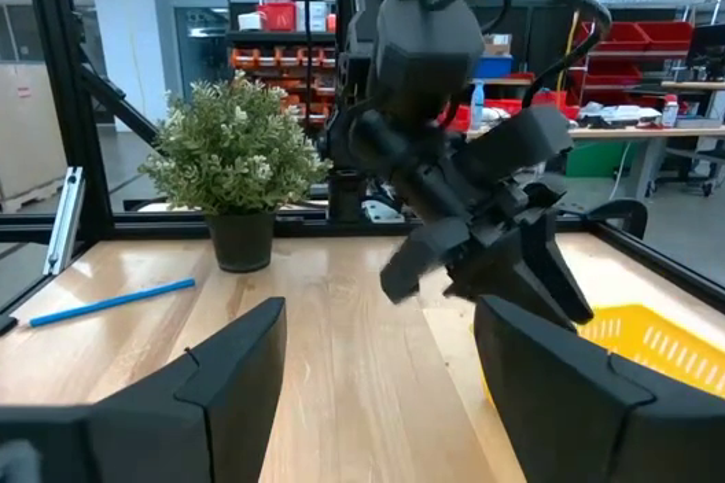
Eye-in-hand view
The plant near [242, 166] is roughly 16 cm across.
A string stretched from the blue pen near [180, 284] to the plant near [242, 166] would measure 16 cm.
